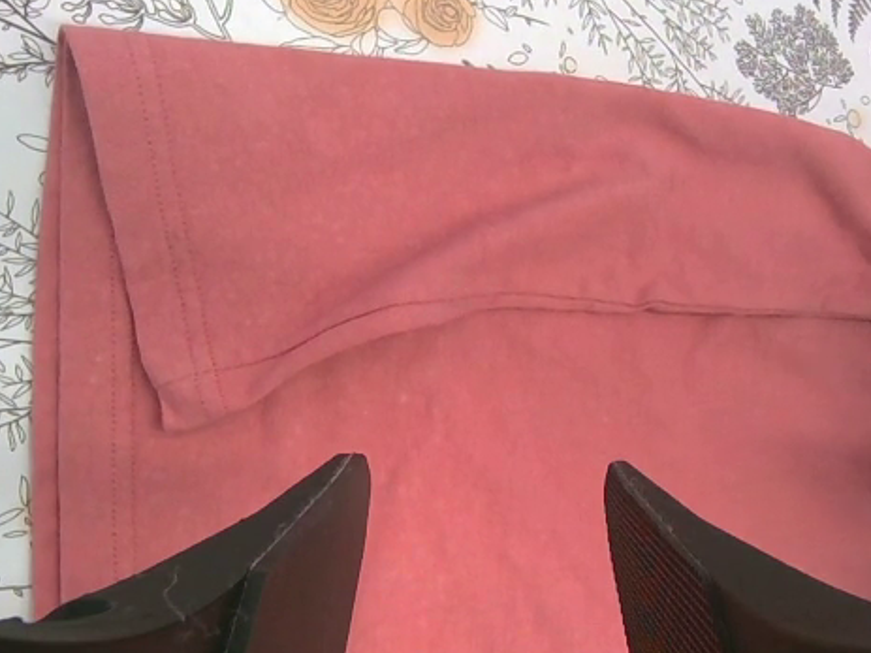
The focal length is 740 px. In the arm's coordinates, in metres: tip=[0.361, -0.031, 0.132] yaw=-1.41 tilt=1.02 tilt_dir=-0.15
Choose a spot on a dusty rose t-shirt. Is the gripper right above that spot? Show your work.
Dusty rose t-shirt: at (495, 283)
Spot straight below the gripper: (337, 457)
Error right in the image ≈ 0.053 m
Error up in the image ≈ 0.062 m
Image right, in the arm's axes = (cos(yaw), sin(yaw)) = (cos(-1.41), sin(-1.41)) = (0.160, -0.987)
Image up, in the arm's axes = (-sin(yaw), cos(yaw)) = (0.987, 0.160)
Move = error right * image right + error up * image up = 0.053 * (0.160, -0.987) + 0.062 * (0.987, 0.160) = (0.070, -0.042) m
Goal = tip + move = (0.361, -0.031) + (0.070, -0.042) = (0.431, -0.073) m
Length of the move = sqrt(0.070^2 + (-0.042)^2) = 0.082 m
Lined up (within 0.02 m)? 0.082 >= 0.02, so no
